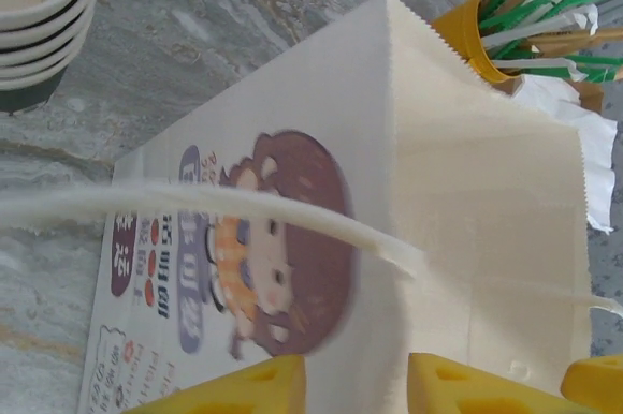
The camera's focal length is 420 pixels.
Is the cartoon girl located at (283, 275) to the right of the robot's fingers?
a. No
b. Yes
a
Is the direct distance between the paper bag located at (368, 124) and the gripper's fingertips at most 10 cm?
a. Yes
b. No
a
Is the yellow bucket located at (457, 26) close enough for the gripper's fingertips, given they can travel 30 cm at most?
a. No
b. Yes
a
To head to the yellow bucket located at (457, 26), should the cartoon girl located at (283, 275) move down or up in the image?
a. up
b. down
a
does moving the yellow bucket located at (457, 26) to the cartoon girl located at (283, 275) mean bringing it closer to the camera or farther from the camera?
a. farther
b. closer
b
